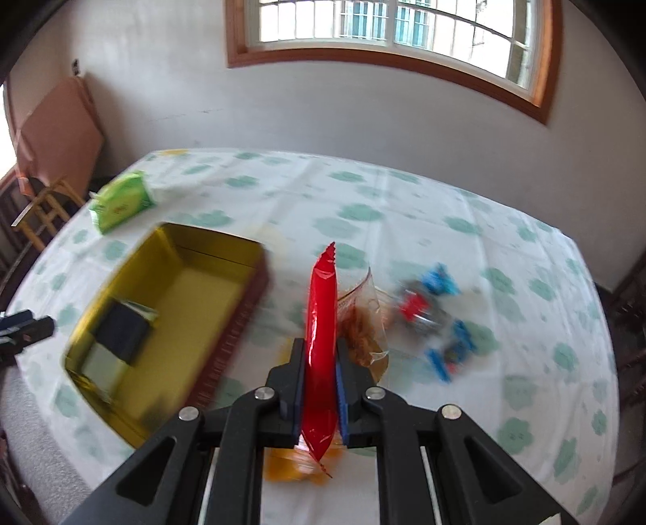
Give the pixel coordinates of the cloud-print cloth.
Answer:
(525,364)

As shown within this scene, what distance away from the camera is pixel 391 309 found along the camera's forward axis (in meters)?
0.25

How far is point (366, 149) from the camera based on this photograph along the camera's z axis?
3.419 ft

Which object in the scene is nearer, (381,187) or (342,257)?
(342,257)

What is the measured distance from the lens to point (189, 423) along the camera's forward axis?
59mm

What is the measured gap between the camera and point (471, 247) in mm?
335

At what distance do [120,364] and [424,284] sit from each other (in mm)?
354

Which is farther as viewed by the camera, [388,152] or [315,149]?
[315,149]

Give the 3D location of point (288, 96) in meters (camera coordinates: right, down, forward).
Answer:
(-0.140, -0.866, 0.935)

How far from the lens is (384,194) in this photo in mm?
410

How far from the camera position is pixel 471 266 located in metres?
0.31

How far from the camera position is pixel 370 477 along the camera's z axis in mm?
158

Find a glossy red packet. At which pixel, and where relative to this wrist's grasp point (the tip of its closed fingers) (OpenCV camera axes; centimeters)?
(320, 343), offset (0.0, -0.8, -2.3)

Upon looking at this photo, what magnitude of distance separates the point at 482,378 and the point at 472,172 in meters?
1.11

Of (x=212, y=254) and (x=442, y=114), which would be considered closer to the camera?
(x=212, y=254)

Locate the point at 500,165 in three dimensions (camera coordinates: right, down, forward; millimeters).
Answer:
(866, -539, 849)

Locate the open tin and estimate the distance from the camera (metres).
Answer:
(225, 323), 0.199 metres

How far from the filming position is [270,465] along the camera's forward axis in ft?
0.54

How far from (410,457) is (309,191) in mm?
412

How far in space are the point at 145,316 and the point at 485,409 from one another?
0.39 meters
